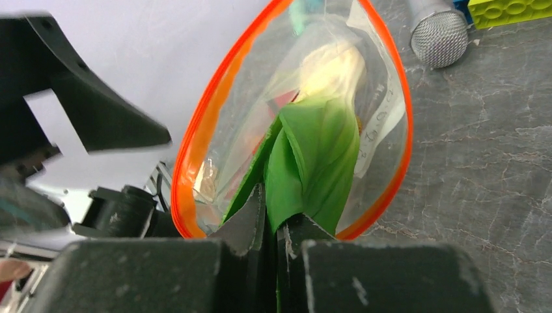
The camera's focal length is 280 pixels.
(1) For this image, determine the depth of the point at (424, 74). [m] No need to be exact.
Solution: 0.29 m
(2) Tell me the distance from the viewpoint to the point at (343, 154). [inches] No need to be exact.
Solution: 5 in
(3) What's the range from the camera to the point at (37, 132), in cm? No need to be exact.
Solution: 20 cm
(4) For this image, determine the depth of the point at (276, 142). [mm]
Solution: 120 mm
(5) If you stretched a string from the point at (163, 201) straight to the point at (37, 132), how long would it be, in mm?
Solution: 394 mm
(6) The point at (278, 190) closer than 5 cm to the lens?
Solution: Nope
